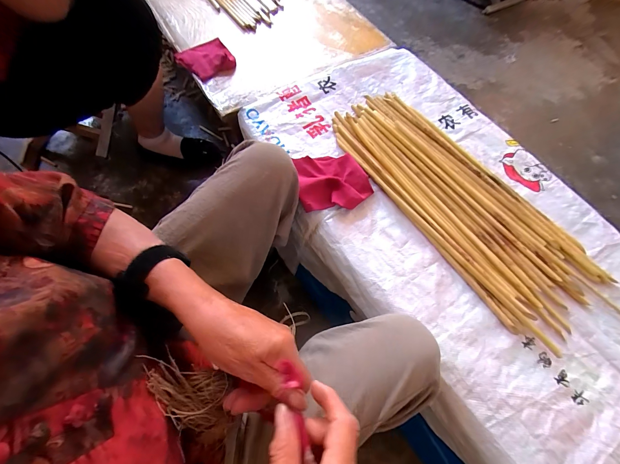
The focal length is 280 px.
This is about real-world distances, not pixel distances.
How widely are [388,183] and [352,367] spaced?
32.2 cm

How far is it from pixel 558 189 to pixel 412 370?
47.1 cm

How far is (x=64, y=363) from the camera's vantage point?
17.8 centimetres

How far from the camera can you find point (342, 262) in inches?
18.44

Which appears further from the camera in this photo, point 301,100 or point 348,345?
point 301,100

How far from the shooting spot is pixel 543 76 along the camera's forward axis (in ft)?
3.385

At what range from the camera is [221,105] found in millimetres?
677

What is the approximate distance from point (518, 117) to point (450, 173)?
756 mm

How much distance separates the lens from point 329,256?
0.483m

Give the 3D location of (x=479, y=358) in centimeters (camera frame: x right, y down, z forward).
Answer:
(24.4, 18.2, 40.2)

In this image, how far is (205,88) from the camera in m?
0.678

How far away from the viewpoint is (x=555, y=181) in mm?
530

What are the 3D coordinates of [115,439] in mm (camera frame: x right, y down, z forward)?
(-130, 139, 186)

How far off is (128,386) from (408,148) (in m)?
0.541

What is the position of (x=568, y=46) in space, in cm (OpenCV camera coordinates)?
(100.2, -71.8, 108.1)

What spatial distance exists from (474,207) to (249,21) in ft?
2.593

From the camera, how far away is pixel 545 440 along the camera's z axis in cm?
36.5

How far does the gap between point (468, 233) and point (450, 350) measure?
19.6 centimetres

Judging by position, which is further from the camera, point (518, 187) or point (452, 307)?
point (518, 187)

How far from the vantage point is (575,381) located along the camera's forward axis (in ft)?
1.301

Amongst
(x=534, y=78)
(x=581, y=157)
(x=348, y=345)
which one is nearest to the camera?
(x=348, y=345)

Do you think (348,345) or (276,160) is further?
(276,160)

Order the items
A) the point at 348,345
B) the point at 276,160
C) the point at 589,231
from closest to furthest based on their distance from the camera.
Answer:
the point at 348,345, the point at 276,160, the point at 589,231
